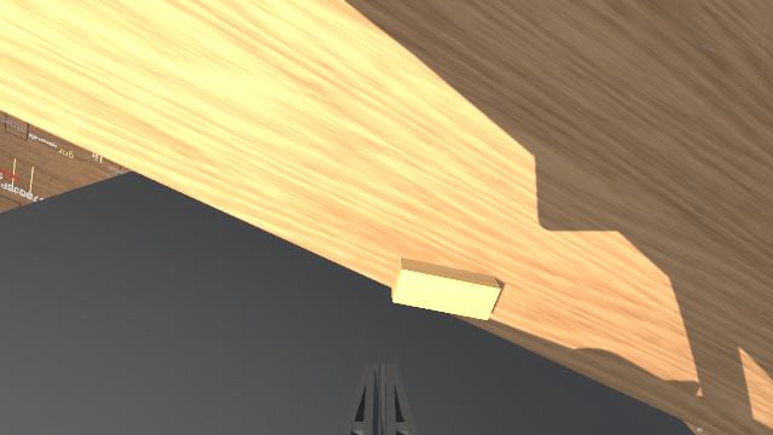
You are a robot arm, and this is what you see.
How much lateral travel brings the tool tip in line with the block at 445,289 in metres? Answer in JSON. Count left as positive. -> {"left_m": -0.035}
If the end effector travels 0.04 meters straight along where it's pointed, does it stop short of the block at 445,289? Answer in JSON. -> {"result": true}
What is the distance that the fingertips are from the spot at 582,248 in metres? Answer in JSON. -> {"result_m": 0.134}
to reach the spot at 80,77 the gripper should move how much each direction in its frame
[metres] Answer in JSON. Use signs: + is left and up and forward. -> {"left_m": 0.137, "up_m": 0.105, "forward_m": 0.070}
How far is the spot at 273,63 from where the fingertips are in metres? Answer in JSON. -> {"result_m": 0.139}
